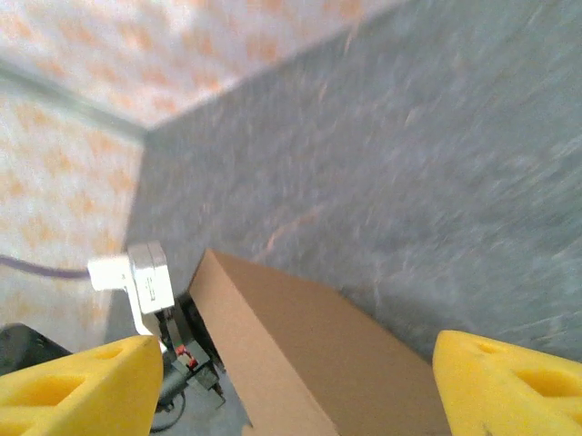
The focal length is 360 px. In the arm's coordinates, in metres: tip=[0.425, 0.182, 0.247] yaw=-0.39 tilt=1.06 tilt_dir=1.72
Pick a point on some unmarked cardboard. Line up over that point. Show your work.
Unmarked cardboard: pixel (314, 368)
Spot straight below the gripper: (513, 355)
Gap right in the picture ~ -0.050 m
Gap up in the picture ~ -0.007 m
Picture right, in the arm's axes = (cos(yaw), sin(yaw)) = (cos(-0.39), sin(-0.39)) = (0.925, -0.380)
Picture up, in the arm's axes = (-sin(yaw), cos(yaw)) = (0.380, 0.925)
Move = gap right * picture right + gap up * picture up = -0.050 * (0.925, -0.380) + (-0.007) * (0.380, 0.925) = (-0.049, 0.013) m
Goal = tip + move = (0.425, 0.182) + (-0.049, 0.013) = (0.376, 0.195) m
Length of the move = sqrt((-0.049)**2 + 0.013**2) = 0.051 m
Already lined up (within 0.02 m)? 0.051 >= 0.02, so no
